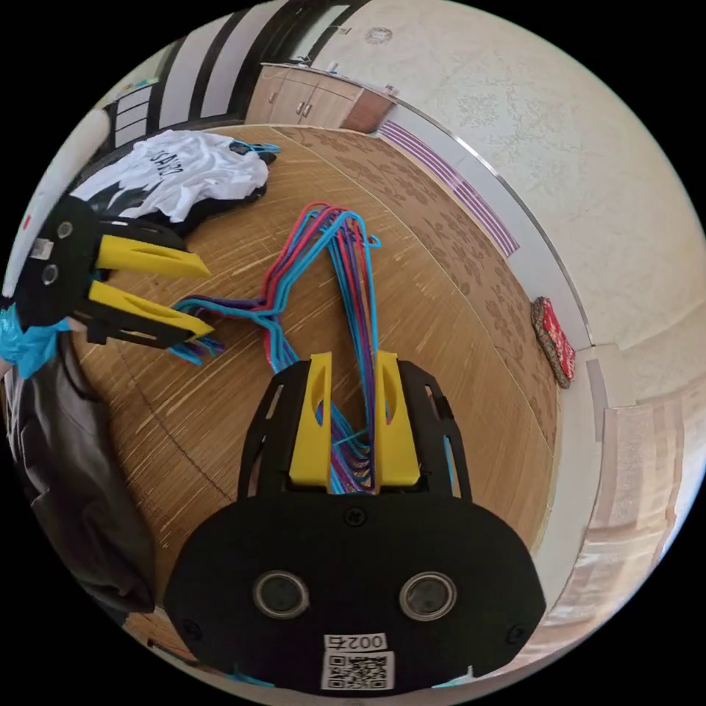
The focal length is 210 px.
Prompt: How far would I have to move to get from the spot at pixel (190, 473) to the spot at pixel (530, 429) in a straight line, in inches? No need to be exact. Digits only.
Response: 45

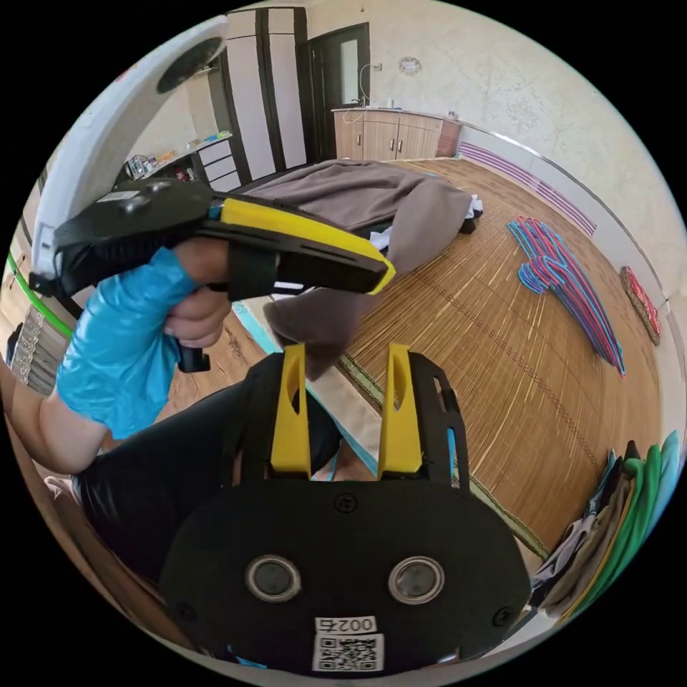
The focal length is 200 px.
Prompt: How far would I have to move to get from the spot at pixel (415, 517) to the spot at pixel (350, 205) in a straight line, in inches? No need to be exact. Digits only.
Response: 22

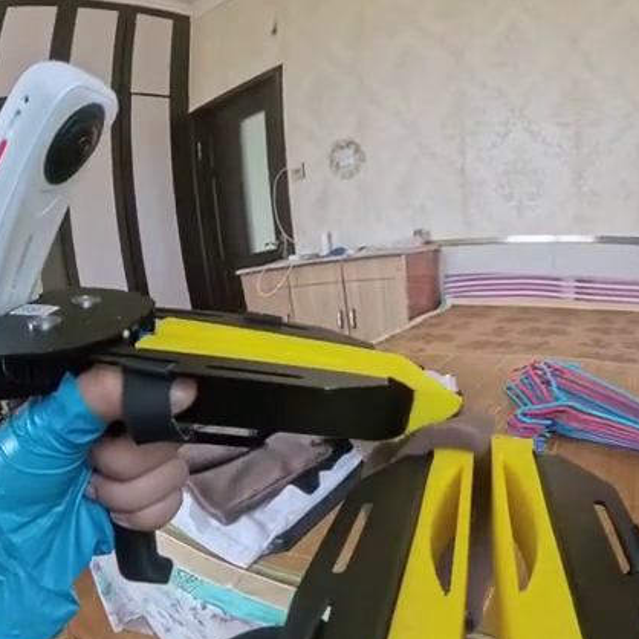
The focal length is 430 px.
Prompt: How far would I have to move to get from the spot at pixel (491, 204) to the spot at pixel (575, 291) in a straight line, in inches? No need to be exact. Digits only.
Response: 29

